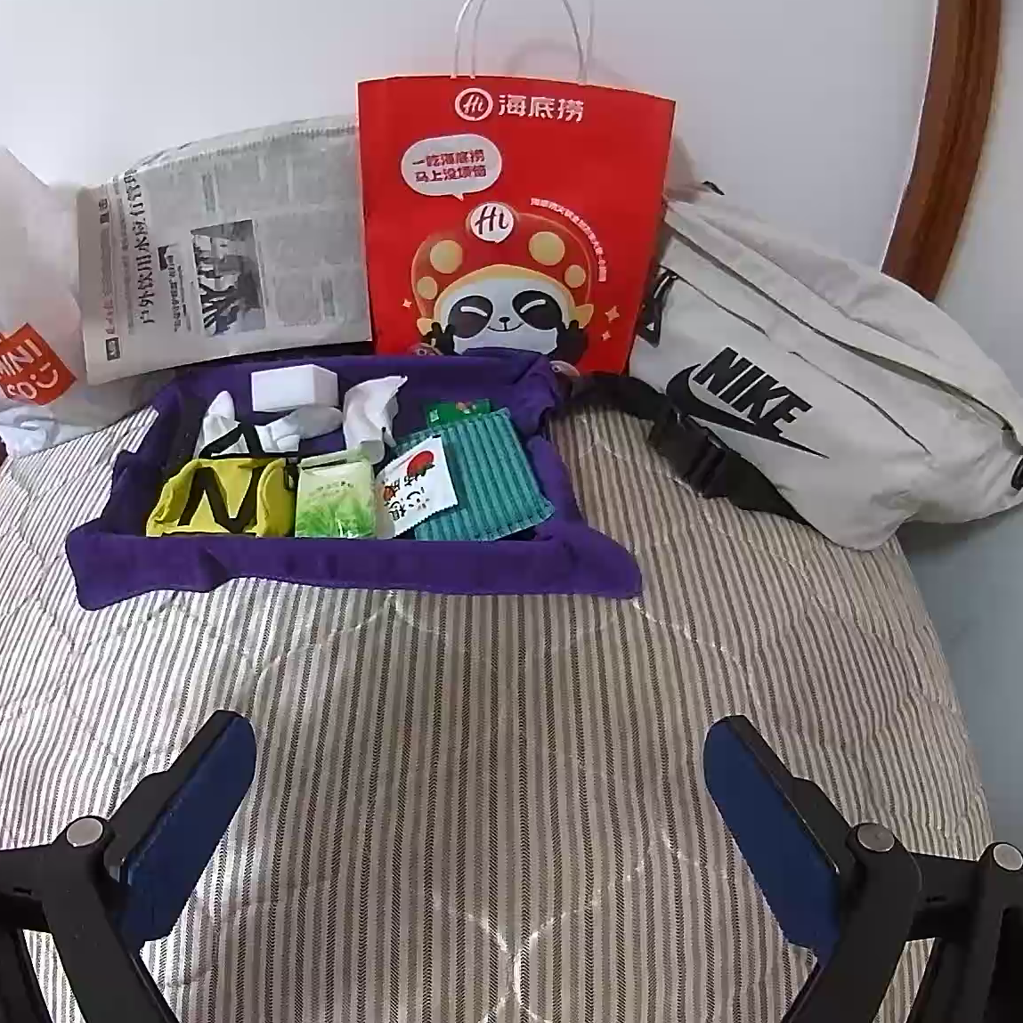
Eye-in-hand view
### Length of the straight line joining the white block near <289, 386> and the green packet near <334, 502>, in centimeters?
Approximately 10.1 centimeters.

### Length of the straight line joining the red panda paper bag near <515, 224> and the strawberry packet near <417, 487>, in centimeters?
Approximately 21.9 centimeters.

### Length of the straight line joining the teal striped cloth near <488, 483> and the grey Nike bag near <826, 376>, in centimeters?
Approximately 26.1 centimeters.

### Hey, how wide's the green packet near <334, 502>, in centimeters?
Approximately 5.3 centimeters.

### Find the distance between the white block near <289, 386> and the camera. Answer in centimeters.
Approximately 36.9 centimeters.

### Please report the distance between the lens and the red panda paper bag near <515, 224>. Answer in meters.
Approximately 0.361 meters.

